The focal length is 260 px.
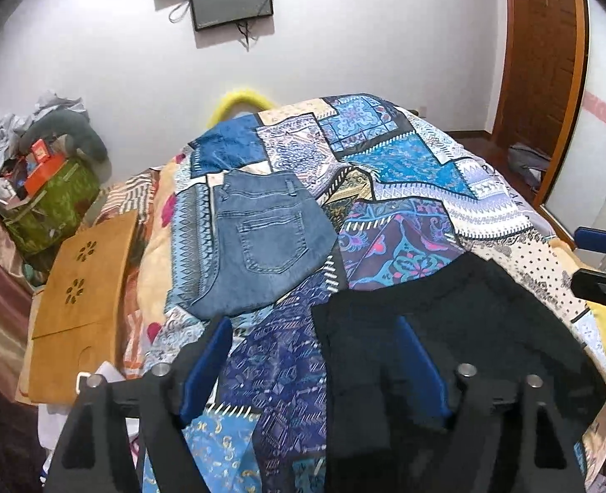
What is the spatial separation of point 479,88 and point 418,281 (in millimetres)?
2340

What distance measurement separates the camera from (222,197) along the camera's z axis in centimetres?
50.2

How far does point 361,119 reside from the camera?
63.7 cm

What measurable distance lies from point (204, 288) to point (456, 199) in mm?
480

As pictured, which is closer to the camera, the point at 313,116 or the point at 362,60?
the point at 313,116

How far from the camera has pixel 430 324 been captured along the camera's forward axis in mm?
205

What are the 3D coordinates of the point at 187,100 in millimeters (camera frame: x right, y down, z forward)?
(-648, -805, 1154)

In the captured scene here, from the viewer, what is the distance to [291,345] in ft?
0.872

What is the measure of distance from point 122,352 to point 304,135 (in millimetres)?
673

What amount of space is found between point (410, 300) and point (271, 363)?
0.161 meters

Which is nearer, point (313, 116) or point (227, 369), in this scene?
point (227, 369)

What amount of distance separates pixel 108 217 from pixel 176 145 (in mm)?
847

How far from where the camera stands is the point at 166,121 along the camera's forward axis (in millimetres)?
1189

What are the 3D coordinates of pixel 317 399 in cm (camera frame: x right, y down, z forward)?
(1.1, 13.5, 19.8)

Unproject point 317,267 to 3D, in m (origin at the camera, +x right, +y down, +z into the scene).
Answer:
(0.019, 0.029, 0.355)

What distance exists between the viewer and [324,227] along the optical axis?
0.418 meters

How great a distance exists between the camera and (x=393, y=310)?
220mm

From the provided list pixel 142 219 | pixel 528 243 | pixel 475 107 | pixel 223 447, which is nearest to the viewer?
pixel 223 447

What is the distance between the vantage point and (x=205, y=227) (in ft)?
1.620

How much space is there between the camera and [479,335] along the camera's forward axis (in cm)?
18.8

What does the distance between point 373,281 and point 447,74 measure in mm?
2002

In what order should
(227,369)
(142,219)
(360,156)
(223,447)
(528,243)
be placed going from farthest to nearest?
1. (142,219)
2. (360,156)
3. (528,243)
4. (227,369)
5. (223,447)

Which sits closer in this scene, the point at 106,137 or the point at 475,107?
the point at 106,137
